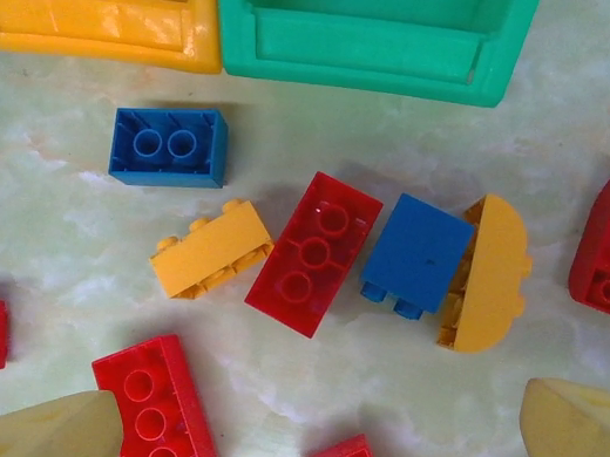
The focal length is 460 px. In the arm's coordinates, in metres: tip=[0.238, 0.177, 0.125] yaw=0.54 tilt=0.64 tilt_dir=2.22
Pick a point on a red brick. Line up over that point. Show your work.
Red brick: pixel (313, 253)
Where the gripper would land: (339, 361)
Offset right in the picture ≈ -0.009 m
Offset up in the picture ≈ 0.046 m
Picture right, in the arm's axes = (cos(yaw), sin(yaw)) = (cos(0.54), sin(0.54)) = (0.858, 0.514)
Picture up, in the arm's axes = (-sin(yaw), cos(yaw)) = (-0.514, 0.858)
Move = offset right * picture right + offset up * picture up = -0.009 * (0.858, 0.514) + 0.046 * (-0.514, 0.858) = (-0.031, 0.035) m
Goal = tip + move = (0.238, 0.177) + (-0.031, 0.035) = (0.207, 0.212) m
Length of the move = sqrt((-0.031)^2 + 0.035^2) = 0.047 m
Lined up to begin with (within 0.02 m)? 0.047 >= 0.02, so no
